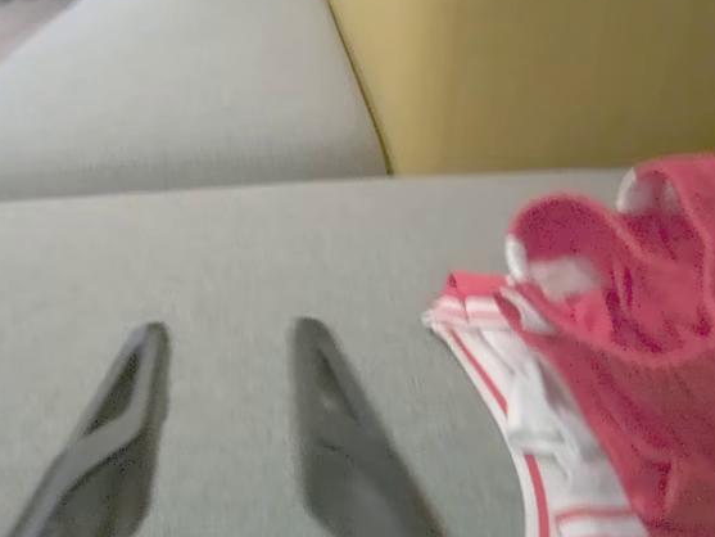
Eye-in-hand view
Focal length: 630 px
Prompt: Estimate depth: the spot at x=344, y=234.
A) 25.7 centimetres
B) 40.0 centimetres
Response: B)

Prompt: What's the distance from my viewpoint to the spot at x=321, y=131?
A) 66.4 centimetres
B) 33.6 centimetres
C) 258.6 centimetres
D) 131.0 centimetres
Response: A)

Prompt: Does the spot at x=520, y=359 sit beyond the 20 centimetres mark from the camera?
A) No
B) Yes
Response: B)

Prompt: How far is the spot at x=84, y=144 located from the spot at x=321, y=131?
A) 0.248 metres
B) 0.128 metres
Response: A)

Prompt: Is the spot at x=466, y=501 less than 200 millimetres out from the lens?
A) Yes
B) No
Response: B)

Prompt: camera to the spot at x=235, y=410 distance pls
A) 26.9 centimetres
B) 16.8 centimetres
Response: A)

